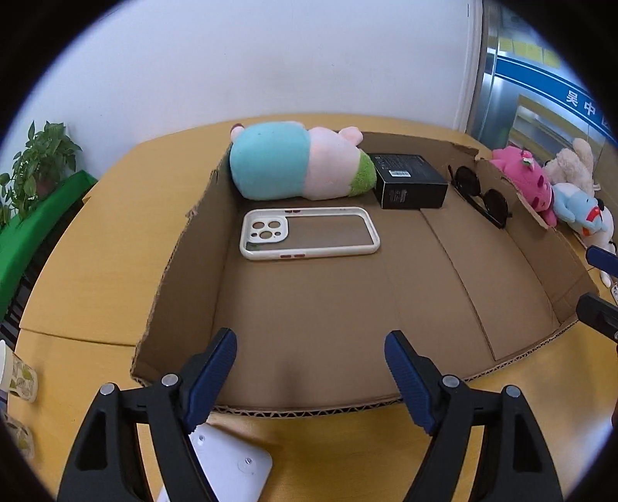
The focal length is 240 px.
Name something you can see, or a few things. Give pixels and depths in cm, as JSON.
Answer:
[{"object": "phone case", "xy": [309, 232], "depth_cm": 26.1}, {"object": "cardboard box", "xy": [185, 239], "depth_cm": 15.1}, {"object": "black carton", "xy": [410, 185], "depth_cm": 27.4}, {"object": "plush pig", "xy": [294, 160], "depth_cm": 23.9}]

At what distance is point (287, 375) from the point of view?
6.44 inches

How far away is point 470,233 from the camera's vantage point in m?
0.277

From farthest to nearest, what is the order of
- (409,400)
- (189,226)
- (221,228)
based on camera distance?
(221,228)
(189,226)
(409,400)

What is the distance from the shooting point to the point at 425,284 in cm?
22.0

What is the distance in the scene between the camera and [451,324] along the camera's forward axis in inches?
7.49

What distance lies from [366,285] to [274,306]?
0.285ft

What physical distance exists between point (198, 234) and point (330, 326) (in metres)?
0.130

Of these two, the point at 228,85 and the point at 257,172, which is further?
the point at 228,85

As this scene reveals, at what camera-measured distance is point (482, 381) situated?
0.155 meters

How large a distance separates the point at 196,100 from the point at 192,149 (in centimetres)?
32.3

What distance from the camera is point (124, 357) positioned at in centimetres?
16.4

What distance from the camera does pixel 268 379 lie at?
161 mm

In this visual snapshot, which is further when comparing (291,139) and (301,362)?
(291,139)

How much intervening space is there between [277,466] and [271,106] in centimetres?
89.0

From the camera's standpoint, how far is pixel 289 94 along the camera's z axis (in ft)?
2.129

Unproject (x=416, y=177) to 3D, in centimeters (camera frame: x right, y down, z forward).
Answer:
(14.2, -12.0, 27.9)

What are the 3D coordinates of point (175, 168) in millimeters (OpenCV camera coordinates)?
(-283, -207, 408)
